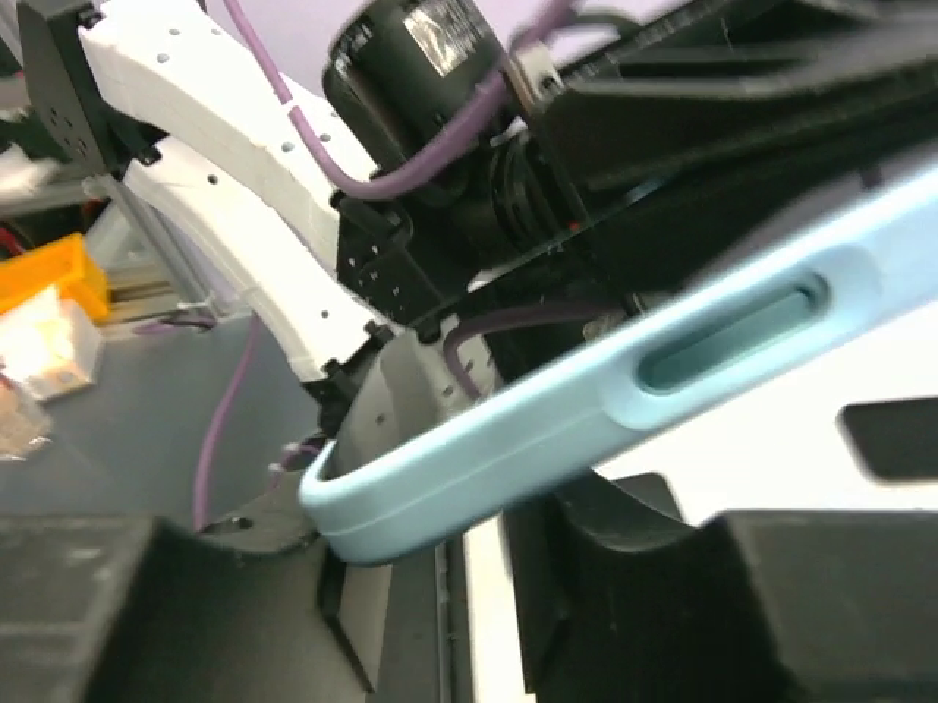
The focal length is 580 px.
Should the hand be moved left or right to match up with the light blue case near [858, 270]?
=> right
